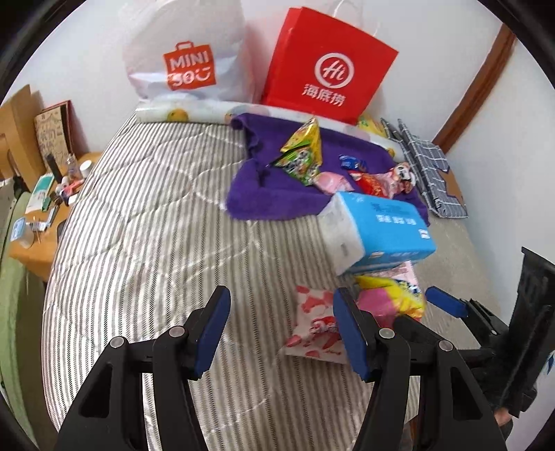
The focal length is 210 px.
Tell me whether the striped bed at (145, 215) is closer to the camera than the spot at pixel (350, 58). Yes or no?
yes
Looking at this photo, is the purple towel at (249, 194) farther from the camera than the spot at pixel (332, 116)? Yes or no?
no
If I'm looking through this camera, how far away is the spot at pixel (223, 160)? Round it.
30 cm
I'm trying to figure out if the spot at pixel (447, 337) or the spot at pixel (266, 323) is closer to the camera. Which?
the spot at pixel (266, 323)
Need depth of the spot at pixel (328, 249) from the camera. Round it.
26 cm
